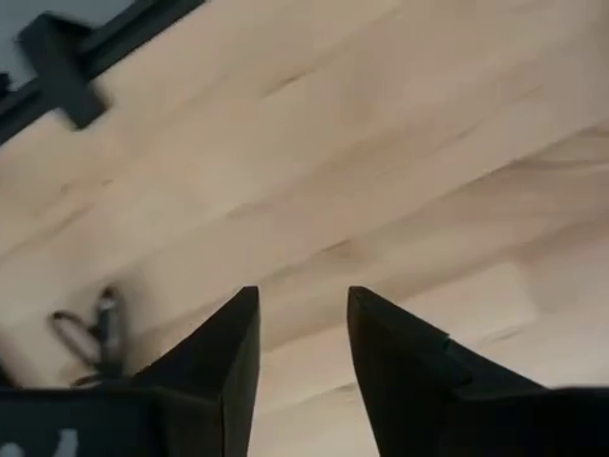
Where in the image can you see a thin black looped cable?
(90, 333)

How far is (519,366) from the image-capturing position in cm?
26.8

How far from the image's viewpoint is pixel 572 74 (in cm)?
21.7

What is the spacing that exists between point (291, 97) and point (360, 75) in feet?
0.128

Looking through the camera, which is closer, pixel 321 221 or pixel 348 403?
pixel 321 221

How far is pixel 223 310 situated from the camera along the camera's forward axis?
86 mm

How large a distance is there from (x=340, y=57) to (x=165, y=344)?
0.217m

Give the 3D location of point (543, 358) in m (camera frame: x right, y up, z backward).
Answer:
(0.147, -0.080, -0.265)

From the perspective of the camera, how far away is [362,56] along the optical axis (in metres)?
0.220

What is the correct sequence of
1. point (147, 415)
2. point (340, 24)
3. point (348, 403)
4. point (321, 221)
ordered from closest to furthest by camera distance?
point (147, 415), point (340, 24), point (321, 221), point (348, 403)

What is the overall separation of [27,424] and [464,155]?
235 millimetres

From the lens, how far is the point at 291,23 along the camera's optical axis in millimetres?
217

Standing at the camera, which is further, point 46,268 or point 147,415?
point 46,268

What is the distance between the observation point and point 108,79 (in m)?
0.231

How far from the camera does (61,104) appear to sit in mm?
235

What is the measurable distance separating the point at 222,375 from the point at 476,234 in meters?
0.216

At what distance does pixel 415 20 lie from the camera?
0.701ft

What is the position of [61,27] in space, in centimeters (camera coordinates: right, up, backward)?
(-14.0, 11.6, -22.4)
